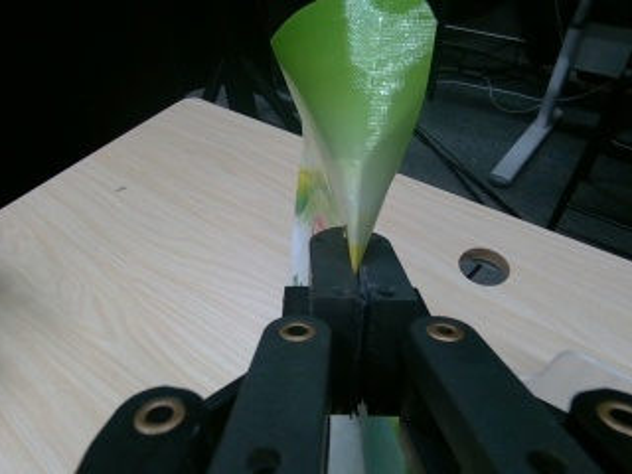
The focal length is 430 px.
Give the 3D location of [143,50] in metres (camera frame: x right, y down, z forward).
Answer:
(-0.485, -0.524, 1.188)

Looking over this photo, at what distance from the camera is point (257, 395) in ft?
0.188

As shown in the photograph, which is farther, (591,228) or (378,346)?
(591,228)

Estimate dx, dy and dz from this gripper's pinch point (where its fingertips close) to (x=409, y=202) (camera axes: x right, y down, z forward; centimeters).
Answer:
(10.4, -4.7, 39.8)

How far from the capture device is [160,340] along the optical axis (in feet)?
1.330

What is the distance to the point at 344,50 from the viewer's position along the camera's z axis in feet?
0.304

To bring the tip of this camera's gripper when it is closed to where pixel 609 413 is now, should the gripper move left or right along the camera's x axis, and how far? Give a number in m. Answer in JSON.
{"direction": "right", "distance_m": 0.033}

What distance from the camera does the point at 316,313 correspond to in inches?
3.12

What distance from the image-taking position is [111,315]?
429 millimetres

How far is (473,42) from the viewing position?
1.995 meters

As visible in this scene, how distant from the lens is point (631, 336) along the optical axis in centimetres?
37.7

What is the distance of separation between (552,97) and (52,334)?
1.619 meters

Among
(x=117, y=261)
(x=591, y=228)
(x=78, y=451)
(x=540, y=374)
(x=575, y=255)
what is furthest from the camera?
(x=591, y=228)

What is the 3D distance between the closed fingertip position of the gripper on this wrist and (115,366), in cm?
35.6

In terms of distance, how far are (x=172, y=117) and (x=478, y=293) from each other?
1.727 feet

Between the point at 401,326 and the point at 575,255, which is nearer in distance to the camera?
the point at 401,326

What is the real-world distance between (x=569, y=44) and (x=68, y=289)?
151.3cm

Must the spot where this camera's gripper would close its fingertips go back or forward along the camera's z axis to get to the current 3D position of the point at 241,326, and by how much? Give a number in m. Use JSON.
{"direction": "forward", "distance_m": 0.297}

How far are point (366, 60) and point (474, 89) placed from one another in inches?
76.28

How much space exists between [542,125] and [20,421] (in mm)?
1686

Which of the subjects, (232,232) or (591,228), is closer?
(232,232)

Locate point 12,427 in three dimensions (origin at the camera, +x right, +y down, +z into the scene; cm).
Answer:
(-25.8, 16.2, 35.7)

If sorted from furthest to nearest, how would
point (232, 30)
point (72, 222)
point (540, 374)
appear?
point (232, 30)
point (72, 222)
point (540, 374)

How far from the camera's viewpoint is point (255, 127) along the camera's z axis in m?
0.642

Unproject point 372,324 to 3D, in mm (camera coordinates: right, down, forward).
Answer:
(10, 16, 78)

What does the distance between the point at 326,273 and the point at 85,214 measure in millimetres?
538

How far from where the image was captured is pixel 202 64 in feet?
4.730
